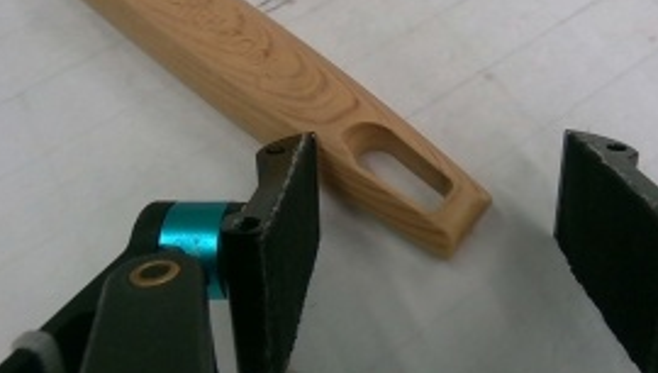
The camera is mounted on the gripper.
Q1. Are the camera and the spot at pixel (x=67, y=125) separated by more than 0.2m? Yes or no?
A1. No.

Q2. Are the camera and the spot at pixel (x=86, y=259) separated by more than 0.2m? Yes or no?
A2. No.

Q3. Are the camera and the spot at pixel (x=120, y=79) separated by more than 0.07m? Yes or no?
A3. Yes.

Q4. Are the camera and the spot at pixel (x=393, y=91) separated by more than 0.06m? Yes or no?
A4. Yes.

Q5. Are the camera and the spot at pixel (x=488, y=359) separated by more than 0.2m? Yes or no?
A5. No.

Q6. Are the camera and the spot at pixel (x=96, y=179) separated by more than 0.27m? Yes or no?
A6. No.

